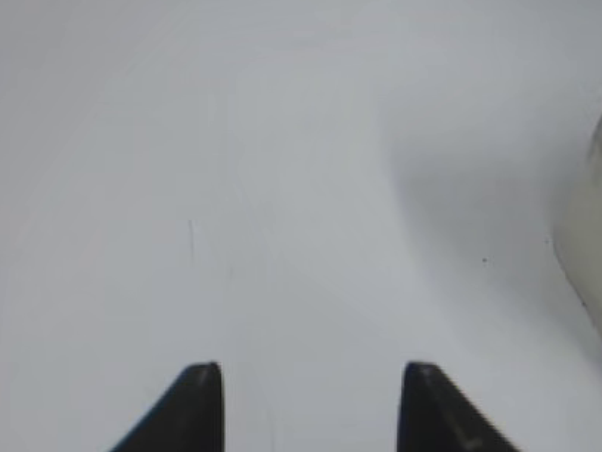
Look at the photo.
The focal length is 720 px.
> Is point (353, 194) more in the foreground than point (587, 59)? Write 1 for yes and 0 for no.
1
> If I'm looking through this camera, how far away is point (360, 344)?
42.2 centimeters, roughly.
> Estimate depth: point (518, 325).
43.6 centimeters, roughly.
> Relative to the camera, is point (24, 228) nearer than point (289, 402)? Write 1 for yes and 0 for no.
0
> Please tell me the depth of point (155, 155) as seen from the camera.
Somewhere near 52.7 centimeters.
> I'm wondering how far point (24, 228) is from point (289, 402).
About 21.4 centimeters apart.
